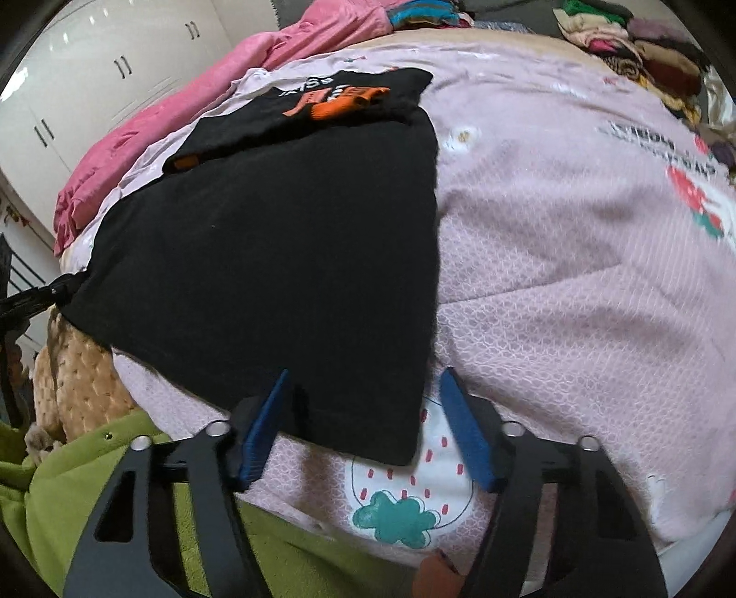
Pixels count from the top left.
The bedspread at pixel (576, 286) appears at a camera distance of 109 mm.
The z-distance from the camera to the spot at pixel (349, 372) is 119 mm.
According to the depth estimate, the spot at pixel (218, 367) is 137 mm from the camera.
